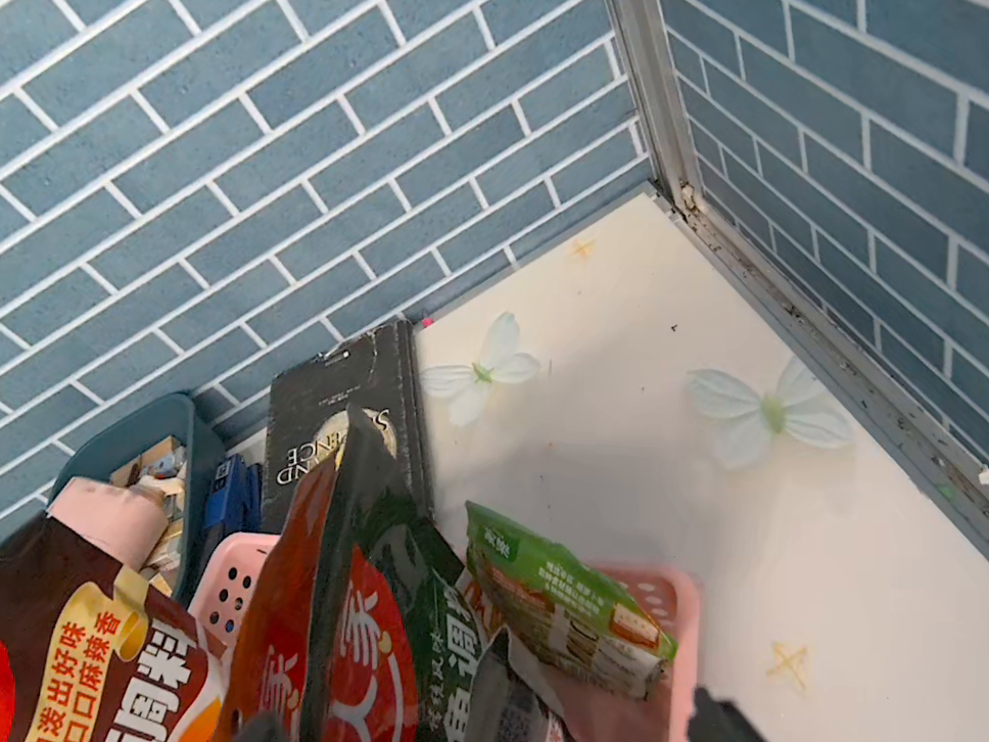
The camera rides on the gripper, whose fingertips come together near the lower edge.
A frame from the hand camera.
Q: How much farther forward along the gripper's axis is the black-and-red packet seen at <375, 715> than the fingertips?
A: About 10 cm
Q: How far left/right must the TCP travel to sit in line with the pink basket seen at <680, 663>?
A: Right: 10 cm
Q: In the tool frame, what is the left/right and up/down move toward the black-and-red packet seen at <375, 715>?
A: Left: 4 cm and down: 13 cm
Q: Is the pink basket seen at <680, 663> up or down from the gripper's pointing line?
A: Down
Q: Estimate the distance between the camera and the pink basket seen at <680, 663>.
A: About 33 cm
